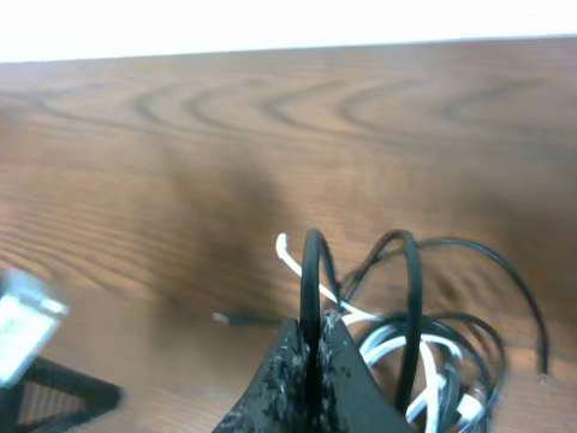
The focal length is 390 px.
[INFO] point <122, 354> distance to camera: 15.3 inches
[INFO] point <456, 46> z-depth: 16.9 inches
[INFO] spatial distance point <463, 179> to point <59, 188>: 19.3 inches
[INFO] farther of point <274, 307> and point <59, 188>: point <59, 188>
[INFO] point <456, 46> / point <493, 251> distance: 9.7 inches
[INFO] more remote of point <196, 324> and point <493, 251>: point <196, 324>
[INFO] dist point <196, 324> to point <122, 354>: 3.3 inches
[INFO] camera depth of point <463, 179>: 14.3 inches
